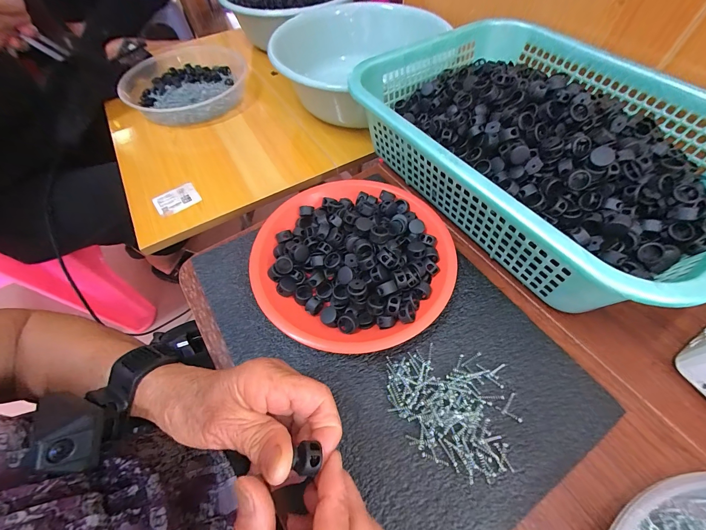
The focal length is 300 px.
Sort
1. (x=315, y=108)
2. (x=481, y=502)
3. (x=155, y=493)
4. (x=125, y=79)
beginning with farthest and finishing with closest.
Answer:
(x=125, y=79), (x=315, y=108), (x=155, y=493), (x=481, y=502)

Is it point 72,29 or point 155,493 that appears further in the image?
point 72,29

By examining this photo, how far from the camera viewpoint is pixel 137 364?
8.52 inches

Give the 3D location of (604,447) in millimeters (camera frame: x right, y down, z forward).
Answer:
(194, 141, 229)

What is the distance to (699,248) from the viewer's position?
0.231m

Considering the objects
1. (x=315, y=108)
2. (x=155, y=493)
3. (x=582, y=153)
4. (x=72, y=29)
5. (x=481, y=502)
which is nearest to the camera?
(x=481, y=502)

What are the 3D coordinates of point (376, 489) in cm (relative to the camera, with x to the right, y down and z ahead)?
(1.7, 16.1, 21.3)

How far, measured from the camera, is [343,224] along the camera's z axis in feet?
0.966

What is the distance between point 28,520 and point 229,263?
21.5cm

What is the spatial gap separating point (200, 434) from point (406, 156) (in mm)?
322

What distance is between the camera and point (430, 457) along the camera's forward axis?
0.728ft

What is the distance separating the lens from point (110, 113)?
1.785ft

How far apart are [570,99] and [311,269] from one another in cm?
29.1

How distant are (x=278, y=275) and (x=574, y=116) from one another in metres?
0.304

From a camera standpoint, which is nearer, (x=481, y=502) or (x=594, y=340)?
(x=481, y=502)

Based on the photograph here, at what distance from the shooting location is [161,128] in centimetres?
53.5

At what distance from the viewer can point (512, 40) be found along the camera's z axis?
16.56 inches

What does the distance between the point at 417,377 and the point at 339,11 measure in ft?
2.233

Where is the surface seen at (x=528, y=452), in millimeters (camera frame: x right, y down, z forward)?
(132, 140, 223)

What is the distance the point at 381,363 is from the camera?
26.2 centimetres

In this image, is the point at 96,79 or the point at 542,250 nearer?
the point at 542,250

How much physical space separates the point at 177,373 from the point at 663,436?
371 millimetres

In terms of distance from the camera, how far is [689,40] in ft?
1.041
